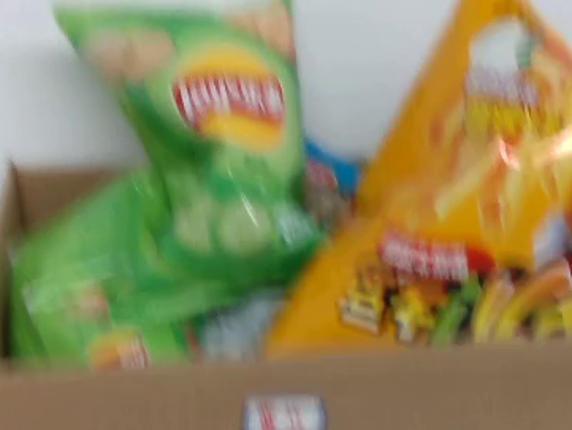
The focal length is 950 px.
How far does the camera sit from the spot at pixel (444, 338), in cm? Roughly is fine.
Around 51 cm.
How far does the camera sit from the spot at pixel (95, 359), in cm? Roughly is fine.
Around 51 cm.
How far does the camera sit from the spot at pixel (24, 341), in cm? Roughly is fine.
Around 53 cm.
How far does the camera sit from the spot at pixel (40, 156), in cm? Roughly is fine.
Around 65 cm.
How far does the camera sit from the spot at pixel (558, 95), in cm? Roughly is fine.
Around 47 cm.
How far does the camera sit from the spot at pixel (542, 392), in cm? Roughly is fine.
Around 50 cm.
